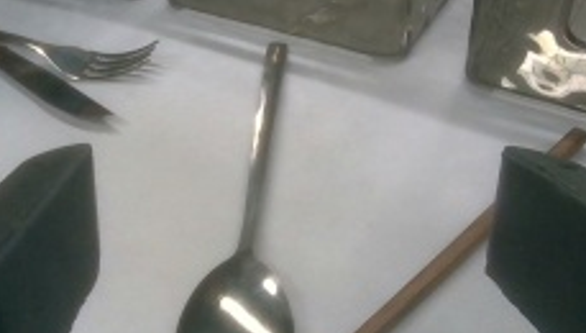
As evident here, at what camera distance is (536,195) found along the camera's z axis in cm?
8.9

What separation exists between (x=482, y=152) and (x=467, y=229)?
3.9 centimetres

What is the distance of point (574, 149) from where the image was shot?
0.212 m

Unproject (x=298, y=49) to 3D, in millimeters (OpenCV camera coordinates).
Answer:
(2, -58, 277)

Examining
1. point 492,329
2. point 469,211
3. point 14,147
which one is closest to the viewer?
point 492,329

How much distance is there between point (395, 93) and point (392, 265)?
3.47 inches

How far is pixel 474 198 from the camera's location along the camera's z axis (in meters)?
0.205

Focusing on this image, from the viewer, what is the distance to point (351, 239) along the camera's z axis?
19.7cm

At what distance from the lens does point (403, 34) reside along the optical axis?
0.251 m

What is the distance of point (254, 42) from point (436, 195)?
0.131 metres

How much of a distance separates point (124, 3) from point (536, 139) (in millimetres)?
243

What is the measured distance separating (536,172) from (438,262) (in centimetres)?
10.0

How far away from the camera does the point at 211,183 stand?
22.2cm

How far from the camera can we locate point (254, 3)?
0.919 feet

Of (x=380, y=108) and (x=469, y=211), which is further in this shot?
(x=380, y=108)

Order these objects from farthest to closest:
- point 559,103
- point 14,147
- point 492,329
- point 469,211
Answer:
point 14,147 → point 559,103 → point 469,211 → point 492,329

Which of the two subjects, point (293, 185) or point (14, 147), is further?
point (14, 147)

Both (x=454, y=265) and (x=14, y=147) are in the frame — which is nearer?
(x=454, y=265)

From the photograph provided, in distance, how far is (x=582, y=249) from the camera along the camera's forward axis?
0.080 metres

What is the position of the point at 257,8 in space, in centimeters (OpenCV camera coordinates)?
(-1.9, -8.1, 28.2)

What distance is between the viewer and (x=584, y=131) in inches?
8.38

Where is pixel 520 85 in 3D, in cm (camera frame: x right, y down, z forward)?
(9.1, -3.3, 23.0)

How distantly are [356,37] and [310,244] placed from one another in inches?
4.33
